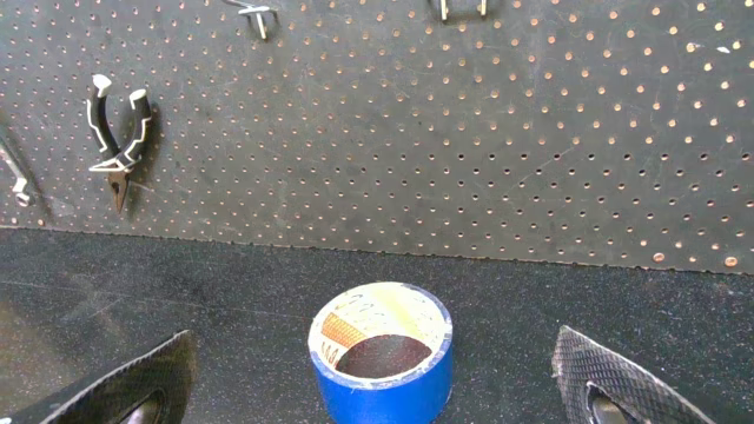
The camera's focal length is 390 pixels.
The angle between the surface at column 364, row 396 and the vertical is 1°.
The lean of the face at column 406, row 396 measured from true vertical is 3°.
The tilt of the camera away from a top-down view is 60°.
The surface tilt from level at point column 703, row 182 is 84°.
